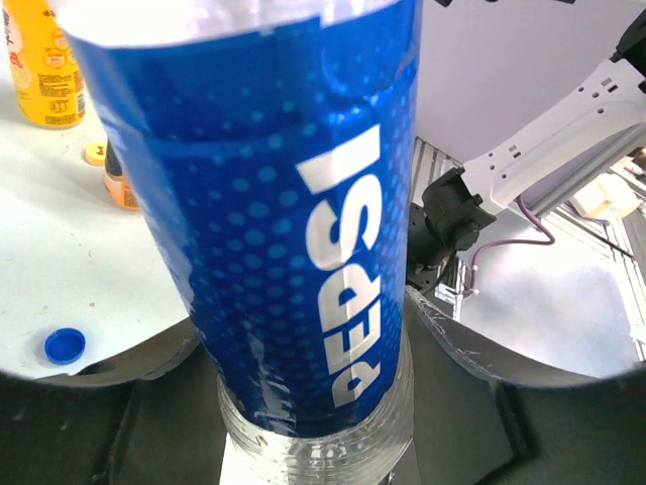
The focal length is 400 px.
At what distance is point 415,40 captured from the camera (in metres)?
0.059

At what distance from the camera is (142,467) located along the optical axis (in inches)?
2.83

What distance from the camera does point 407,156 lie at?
0.226 ft

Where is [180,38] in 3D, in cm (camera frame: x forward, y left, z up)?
(4.4, 1.6, 2.3)

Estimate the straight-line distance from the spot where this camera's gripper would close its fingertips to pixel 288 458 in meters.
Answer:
0.061

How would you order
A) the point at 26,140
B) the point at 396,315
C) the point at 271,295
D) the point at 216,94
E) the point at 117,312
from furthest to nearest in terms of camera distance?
1. the point at 26,140
2. the point at 117,312
3. the point at 396,315
4. the point at 271,295
5. the point at 216,94

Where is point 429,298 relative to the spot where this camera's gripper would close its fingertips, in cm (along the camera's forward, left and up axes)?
(41.2, -14.9, -5.8)

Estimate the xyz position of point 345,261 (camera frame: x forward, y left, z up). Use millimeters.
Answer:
(67, -3, -3)

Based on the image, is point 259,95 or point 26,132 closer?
point 259,95

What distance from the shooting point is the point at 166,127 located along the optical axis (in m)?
0.049

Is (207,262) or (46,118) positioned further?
(46,118)

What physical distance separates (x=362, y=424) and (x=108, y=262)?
1.290ft

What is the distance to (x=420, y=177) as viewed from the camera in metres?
0.735

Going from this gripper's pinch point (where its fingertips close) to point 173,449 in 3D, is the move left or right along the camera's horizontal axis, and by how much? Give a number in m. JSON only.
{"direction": "left", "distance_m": 0.031}

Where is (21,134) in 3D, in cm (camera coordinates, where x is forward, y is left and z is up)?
(45.6, 35.6, 12.9)

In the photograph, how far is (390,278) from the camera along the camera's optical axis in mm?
81

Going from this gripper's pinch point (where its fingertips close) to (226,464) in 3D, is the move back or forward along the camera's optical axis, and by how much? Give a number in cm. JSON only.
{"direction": "forward", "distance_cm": 20.3}

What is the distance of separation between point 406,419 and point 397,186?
77mm

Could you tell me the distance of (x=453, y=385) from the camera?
0.079m

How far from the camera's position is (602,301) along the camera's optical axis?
74.3 centimetres

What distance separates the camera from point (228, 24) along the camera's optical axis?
0.044 meters

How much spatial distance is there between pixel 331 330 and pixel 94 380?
4.3 cm

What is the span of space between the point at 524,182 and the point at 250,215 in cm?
47.1

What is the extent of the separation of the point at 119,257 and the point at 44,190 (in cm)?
11.4

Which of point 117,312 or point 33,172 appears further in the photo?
point 33,172

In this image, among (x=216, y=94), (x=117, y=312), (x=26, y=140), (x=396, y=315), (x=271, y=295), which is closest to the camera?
(x=216, y=94)

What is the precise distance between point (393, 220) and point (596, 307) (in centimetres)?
82.3
